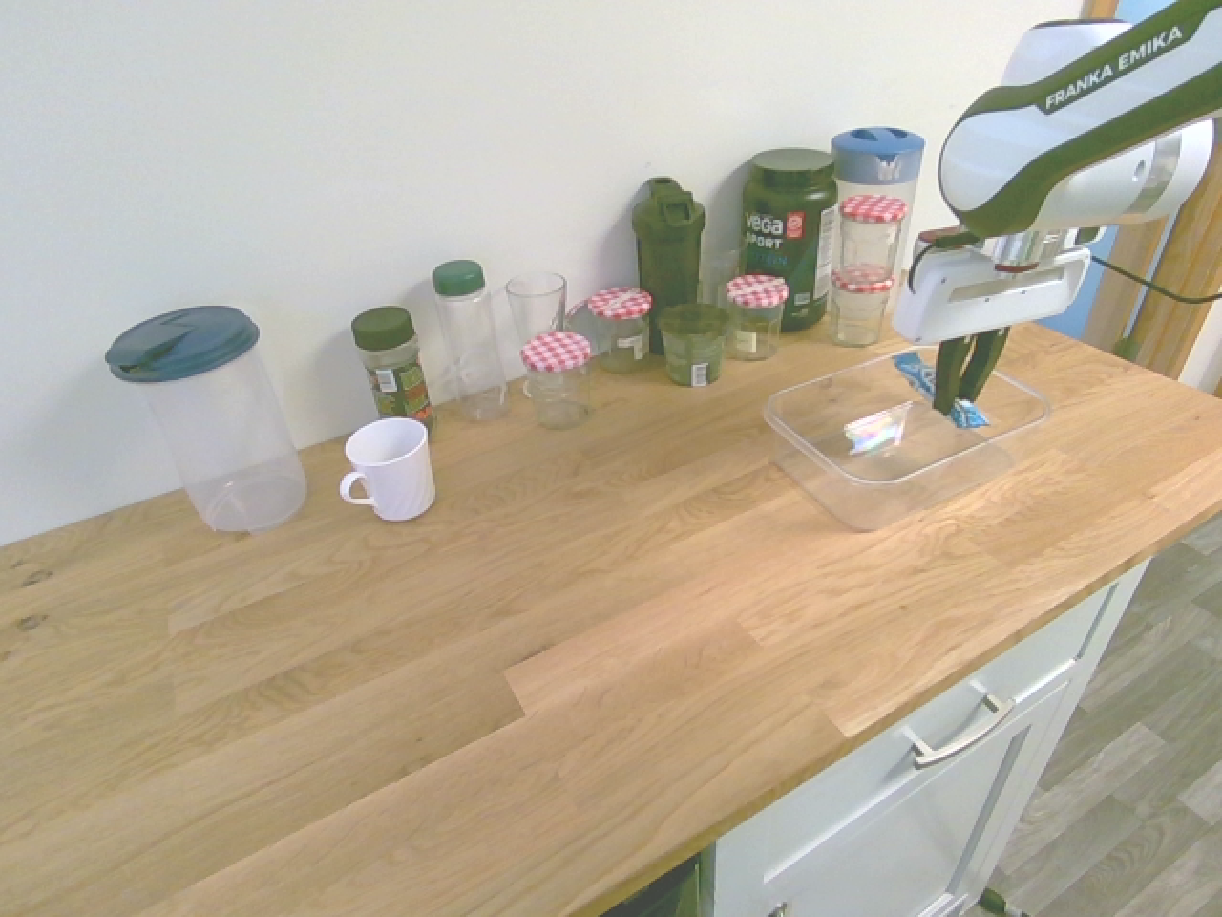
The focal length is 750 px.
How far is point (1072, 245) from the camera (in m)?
0.656
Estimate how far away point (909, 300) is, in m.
0.664
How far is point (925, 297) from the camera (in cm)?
64.9
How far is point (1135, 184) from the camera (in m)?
0.509
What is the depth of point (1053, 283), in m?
0.701
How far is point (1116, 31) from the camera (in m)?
0.541
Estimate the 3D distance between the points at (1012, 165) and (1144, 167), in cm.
9.6
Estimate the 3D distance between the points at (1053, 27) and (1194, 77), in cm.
21.2
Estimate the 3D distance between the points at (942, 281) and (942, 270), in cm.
1.0
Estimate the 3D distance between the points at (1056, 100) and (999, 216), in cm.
7.9
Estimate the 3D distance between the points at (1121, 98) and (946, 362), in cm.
33.5
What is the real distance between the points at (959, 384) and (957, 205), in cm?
25.1
